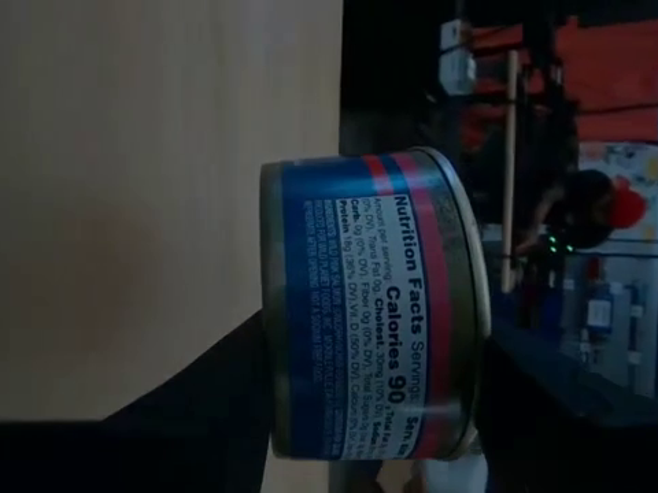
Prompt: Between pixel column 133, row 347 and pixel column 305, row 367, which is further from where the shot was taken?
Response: pixel column 133, row 347

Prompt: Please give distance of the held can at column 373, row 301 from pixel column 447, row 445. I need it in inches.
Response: 1.5 in

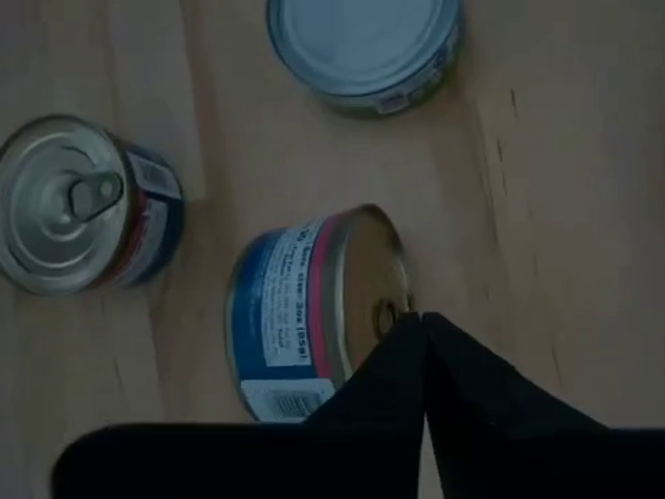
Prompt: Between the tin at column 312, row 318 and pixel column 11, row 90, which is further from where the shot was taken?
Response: pixel column 11, row 90

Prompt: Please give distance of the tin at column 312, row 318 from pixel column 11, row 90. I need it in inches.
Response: 10.5 in

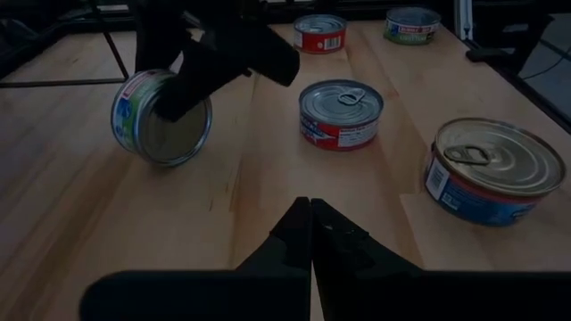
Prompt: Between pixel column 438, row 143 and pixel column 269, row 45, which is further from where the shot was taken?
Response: pixel column 438, row 143

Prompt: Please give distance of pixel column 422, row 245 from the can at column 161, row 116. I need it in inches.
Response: 8.9 in

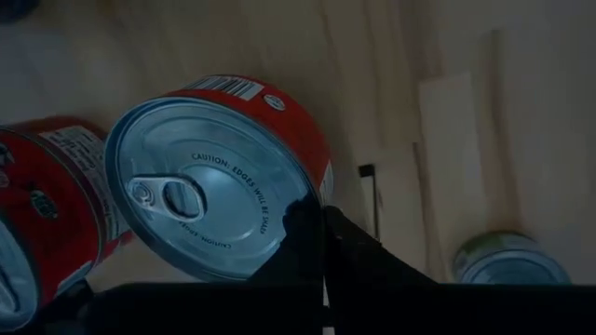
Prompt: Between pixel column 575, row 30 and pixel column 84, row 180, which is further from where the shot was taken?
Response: pixel column 575, row 30

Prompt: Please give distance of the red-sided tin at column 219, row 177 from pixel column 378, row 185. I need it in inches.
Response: 8.4 in

